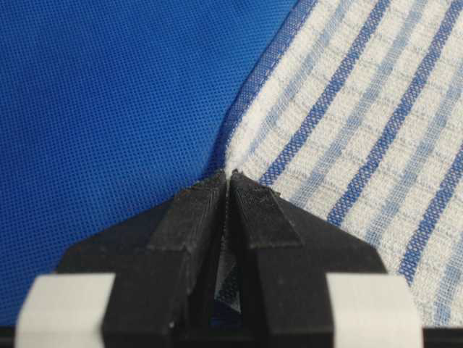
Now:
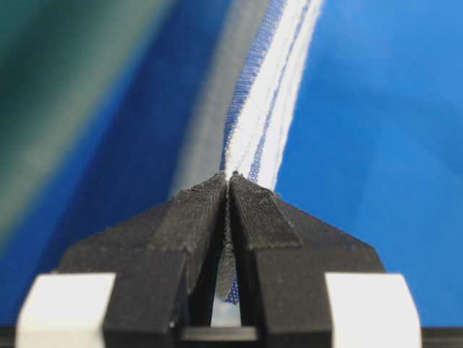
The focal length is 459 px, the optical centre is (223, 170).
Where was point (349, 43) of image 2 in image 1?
out of view
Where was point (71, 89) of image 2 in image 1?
out of view
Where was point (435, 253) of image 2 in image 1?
out of view
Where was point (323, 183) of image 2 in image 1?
out of view
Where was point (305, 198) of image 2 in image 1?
out of view
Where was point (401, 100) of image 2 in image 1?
out of view
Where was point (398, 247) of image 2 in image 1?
out of view
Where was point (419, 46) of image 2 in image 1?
out of view
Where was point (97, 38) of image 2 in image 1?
out of view
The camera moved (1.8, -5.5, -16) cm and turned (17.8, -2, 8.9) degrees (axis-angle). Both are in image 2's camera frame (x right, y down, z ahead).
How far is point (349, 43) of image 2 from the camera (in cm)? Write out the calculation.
Same point in image 1: out of view, so can't triangulate
Depth by eye ≈ 39.8 cm
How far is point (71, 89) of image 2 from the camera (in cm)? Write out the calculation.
Same point in image 1: out of view, so can't triangulate
Depth by eye ≈ 41.7 cm
